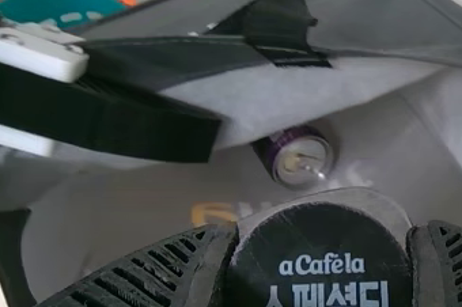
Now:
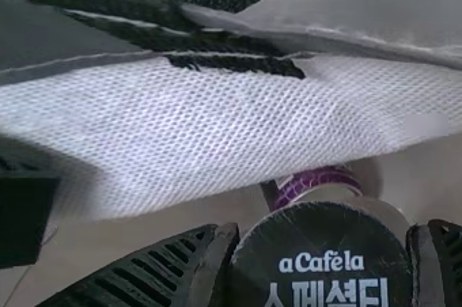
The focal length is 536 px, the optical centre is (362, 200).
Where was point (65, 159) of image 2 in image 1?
[218, 114]
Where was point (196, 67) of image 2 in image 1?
[285, 66]
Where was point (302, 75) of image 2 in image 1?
[330, 67]
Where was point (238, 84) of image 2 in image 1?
[300, 73]
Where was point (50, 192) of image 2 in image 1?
[217, 127]
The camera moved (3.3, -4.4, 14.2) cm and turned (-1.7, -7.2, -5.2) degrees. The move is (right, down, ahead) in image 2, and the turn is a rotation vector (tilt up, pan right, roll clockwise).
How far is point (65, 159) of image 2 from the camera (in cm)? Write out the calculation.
Match in image 1: (218, 114)
Lens distortion: small
Corrected for the turn = (218, 114) rotated by (1.7, 7.2, 5.2) degrees = (296, 90)
Shift in x = 296 - 65 = 231 px
Pixels from centre = 296 - 362 = -66 px
Depth = (focal length * move right - pixels from centre * move ahead) / shift = (536 * 3.3 - (-66) * 14.2) / 231 = (1768.8 - (-937.2)) / 231 = 2706 / 231 = 11.7 cm
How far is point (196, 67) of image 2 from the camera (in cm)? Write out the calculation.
Match in image 1: (285, 66)
Lens distortion: small
Corrected for the turn = (285, 66) rotated by (1.7, 7.2, 5.2) degrees = (366, 47)
Shift in x = 366 - 196 = 170 px
Pixels from centre = 366 - 362 = 4 px
Depth = (focal length * move right - pixels from centre * move ahead) / shift = (536 * 3.3 - 4 * 14.2) / 170 = (1768.8 - 56.8) / 170 = 1712 / 170 = 10.1 cm
